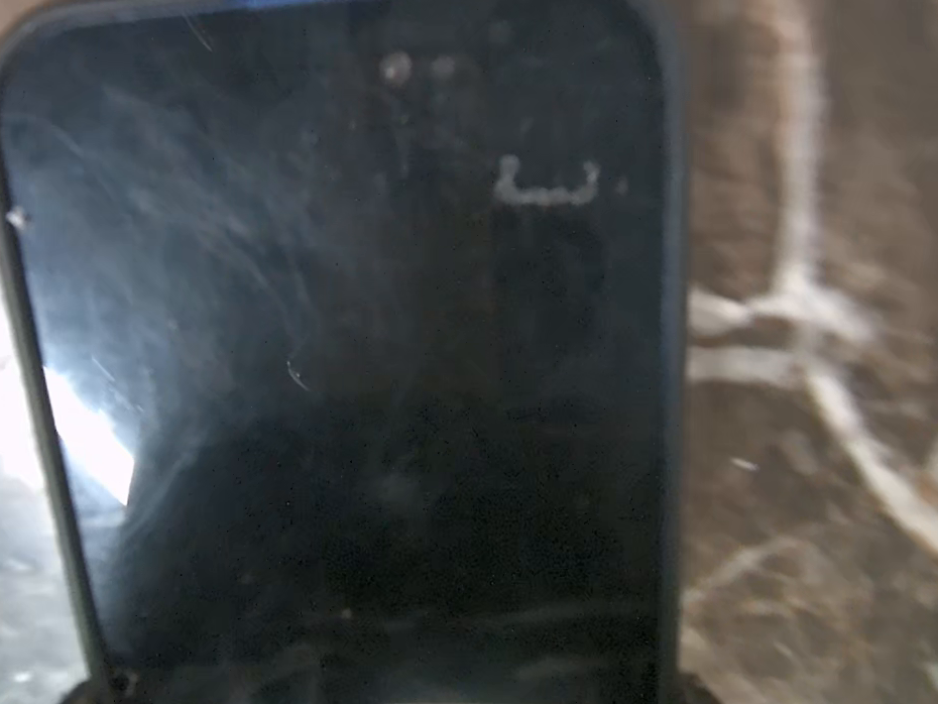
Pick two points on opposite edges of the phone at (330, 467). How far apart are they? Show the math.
Real size ≈ 8.2 cm
Edges: (52, 492), (679, 437)
Apparent size = sqrt((679 - 52)^2 + (492 - 437)^2) = 629 px
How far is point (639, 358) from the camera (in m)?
0.08
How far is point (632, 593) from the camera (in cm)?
9.0
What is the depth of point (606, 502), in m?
0.09
